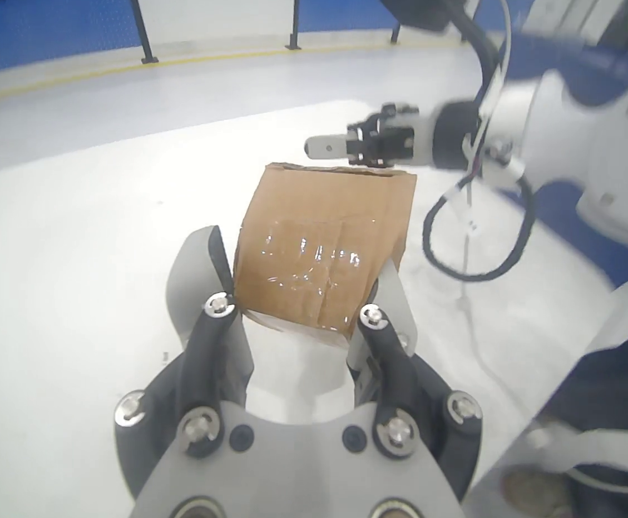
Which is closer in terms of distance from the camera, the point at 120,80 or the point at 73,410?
the point at 73,410

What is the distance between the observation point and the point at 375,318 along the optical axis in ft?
0.31

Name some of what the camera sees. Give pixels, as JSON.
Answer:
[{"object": "taped carton", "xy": [323, 227]}]

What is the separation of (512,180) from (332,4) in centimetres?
358.2

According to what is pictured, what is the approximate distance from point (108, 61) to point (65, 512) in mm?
3183

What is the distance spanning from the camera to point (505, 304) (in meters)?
0.30

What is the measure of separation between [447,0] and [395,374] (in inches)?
8.94

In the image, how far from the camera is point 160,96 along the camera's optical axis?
1.89m

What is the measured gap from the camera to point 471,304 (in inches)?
11.76

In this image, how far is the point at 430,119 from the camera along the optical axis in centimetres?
20.5

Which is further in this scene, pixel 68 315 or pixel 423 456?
pixel 68 315

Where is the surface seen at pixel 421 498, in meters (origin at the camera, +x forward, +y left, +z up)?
(0.051, -0.021, -0.047)

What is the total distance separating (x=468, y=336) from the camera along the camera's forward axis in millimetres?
274

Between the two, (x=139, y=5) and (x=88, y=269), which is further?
(x=139, y=5)

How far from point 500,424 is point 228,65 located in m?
3.10

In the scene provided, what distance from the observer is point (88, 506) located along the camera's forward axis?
0.16 m

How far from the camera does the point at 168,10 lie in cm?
204.5

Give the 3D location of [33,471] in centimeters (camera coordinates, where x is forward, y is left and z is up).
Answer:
(16.6, 20.6, -15.7)
